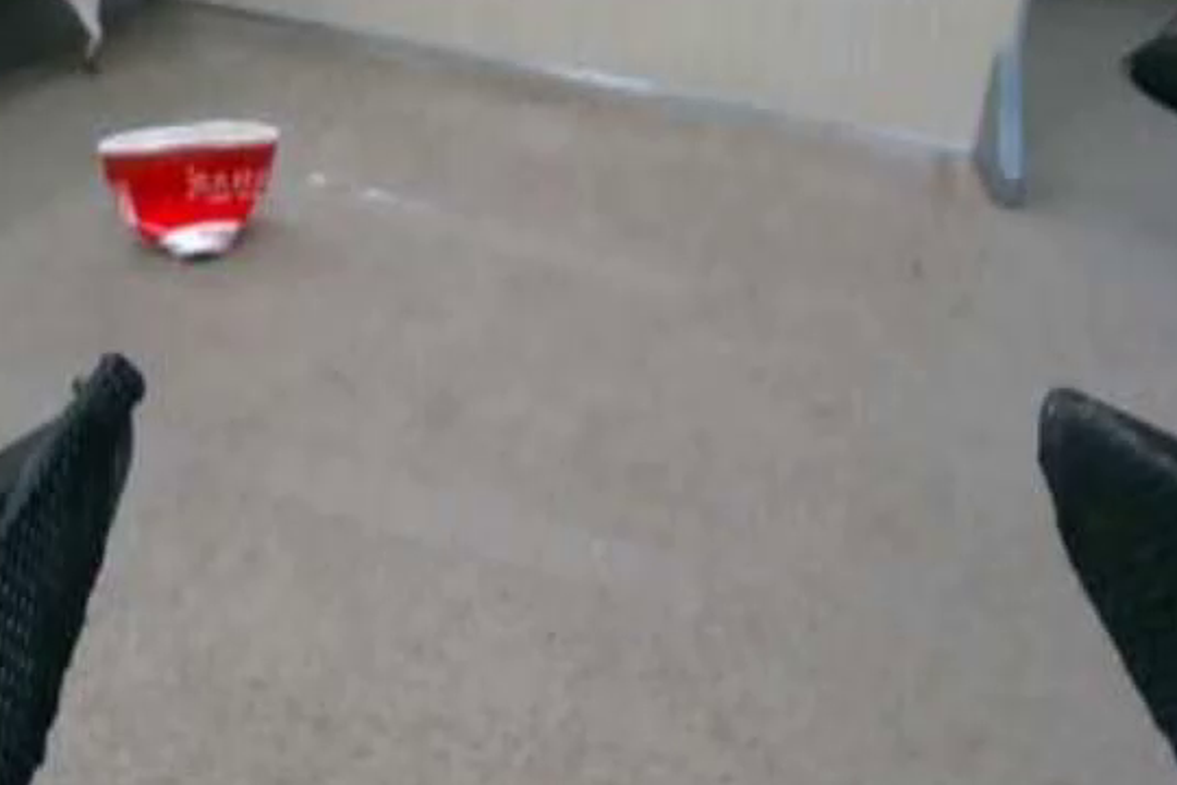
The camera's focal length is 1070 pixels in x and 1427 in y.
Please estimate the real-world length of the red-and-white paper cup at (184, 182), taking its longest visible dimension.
134 mm
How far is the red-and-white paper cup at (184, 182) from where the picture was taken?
954 mm
